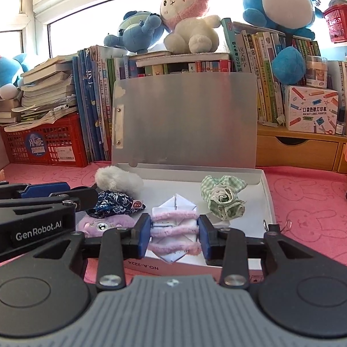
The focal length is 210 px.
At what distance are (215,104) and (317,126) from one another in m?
0.232

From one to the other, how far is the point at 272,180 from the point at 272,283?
15.60 inches

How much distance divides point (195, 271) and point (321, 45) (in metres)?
0.534

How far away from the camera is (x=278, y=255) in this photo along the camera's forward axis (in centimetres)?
6.8

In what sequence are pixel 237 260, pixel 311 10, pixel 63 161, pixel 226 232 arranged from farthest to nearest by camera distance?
pixel 63 161 > pixel 311 10 > pixel 226 232 > pixel 237 260

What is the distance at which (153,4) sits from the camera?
0.514 meters

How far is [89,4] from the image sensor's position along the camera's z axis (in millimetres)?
534

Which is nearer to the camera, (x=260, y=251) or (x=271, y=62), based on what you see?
(x=260, y=251)

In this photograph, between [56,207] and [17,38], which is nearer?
[56,207]

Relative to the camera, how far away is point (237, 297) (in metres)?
0.049

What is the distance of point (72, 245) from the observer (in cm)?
7.6

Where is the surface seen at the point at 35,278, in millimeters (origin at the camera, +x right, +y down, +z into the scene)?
(-43, 33, 50)

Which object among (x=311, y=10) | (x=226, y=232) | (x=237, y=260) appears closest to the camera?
(x=237, y=260)

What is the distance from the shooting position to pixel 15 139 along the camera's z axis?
56.6cm

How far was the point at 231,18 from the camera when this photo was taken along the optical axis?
14.05 inches

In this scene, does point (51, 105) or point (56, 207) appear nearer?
point (56, 207)

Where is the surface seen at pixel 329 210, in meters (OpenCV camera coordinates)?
(0.274, 0.068, 0.297)

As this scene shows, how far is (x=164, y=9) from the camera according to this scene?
437 mm

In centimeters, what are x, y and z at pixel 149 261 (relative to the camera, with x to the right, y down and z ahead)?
(-2.7, 9.8, 22.3)

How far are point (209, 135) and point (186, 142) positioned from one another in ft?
0.170

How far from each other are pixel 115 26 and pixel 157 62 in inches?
13.27

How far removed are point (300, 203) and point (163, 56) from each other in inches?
16.16

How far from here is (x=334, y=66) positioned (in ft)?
1.049
